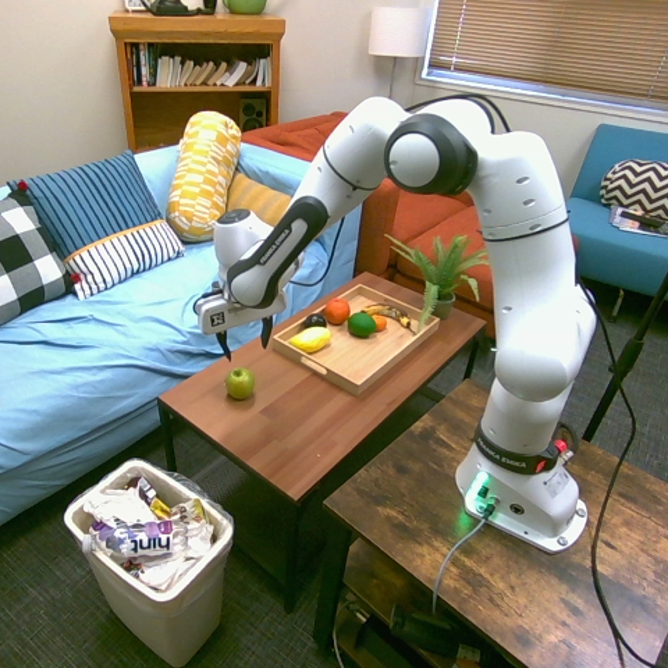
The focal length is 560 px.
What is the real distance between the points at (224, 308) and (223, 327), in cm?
4.9
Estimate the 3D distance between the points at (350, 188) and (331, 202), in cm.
3.5
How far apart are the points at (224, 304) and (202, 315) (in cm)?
5.2
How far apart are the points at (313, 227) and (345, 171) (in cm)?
10.0
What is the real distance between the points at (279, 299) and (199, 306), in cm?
17.7
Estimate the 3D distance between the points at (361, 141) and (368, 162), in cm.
3.3
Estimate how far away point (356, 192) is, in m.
0.88
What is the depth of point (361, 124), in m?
0.81
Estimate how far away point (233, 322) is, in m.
1.19
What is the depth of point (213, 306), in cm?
115.1
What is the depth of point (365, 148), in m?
0.82
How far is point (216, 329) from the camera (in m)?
1.19
